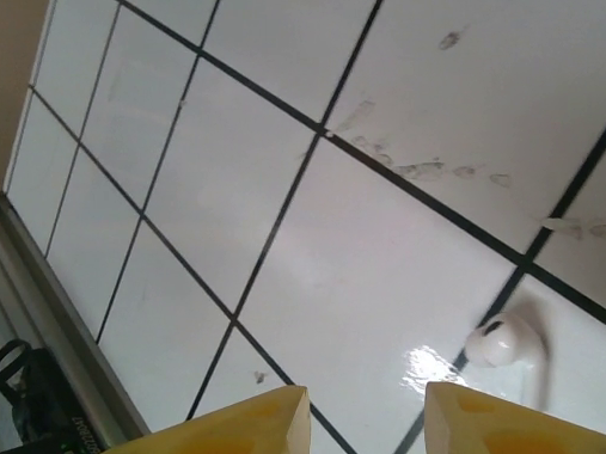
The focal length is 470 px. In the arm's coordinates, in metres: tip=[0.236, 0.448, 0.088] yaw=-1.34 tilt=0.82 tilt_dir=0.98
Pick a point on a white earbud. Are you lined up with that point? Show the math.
White earbud: pixel (505, 342)
Going straight down, the gripper lands at: (499, 358)
Gap right in the image ≈ 0.002 m
Gap up in the image ≈ 0.006 m
Image right, in the arm's axes = (cos(yaw), sin(yaw)) = (cos(-1.34), sin(-1.34)) = (0.229, -0.973)
Image up, in the arm's axes = (-sin(yaw), cos(yaw)) = (0.973, 0.229)
Move = gap right × image right + gap up × image up = 0.002 × (0.229, -0.973) + 0.006 × (0.973, 0.229) = (0.006, -0.001) m
Goal = tip + move = (0.236, 0.448) + (0.006, -0.001) = (0.242, 0.447) m
Length of the move = √(0.006² + (-0.001)²) = 0.006 m
Lined up (within 0.02 m)? 0.006 < 0.02, so yes
